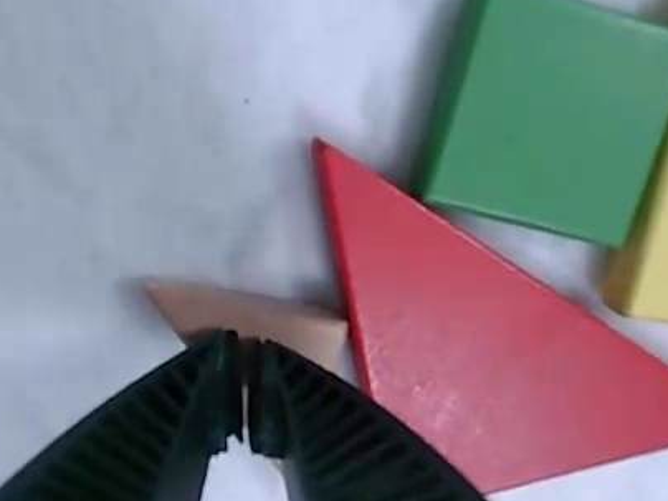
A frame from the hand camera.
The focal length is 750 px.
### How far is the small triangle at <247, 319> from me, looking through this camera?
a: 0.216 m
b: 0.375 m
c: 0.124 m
c: 0.124 m

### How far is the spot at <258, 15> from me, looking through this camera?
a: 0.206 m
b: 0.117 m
b: 0.117 m

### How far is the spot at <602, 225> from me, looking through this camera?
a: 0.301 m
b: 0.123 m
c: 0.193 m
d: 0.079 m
b: 0.123 m

